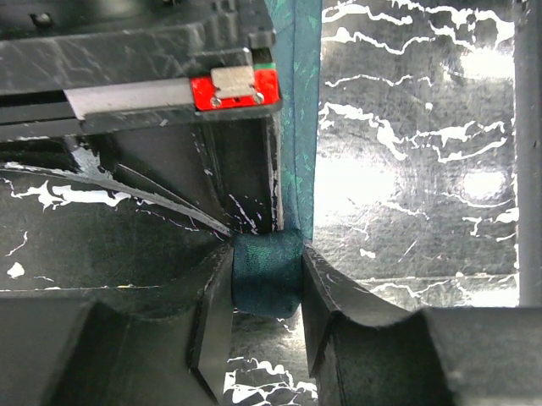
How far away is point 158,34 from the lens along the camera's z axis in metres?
0.066

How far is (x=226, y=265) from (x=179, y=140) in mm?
45

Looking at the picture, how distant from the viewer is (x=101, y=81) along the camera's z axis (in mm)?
71

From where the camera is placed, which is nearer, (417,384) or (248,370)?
(417,384)

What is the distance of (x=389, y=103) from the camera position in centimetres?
17.4

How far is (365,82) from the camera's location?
0.172 metres

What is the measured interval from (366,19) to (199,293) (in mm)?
165

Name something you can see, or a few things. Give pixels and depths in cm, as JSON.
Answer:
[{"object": "small coil", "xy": [267, 272], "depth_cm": 12.9}, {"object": "loose strip", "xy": [299, 110], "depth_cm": 16.1}]

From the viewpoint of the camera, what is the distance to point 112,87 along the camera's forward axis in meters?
0.074

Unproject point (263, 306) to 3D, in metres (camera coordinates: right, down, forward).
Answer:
(-0.003, 0.041, 0.135)

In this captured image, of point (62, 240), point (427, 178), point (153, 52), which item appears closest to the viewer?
point (153, 52)

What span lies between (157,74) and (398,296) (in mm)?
157

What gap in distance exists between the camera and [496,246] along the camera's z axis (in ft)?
0.599

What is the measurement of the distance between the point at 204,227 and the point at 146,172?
0.156ft

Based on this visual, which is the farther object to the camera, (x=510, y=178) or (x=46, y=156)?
(x=510, y=178)

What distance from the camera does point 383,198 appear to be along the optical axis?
6.80 inches

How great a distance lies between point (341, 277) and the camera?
0.101 meters

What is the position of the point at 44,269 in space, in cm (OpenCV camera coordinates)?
(-10.3, 2.9, 14.8)
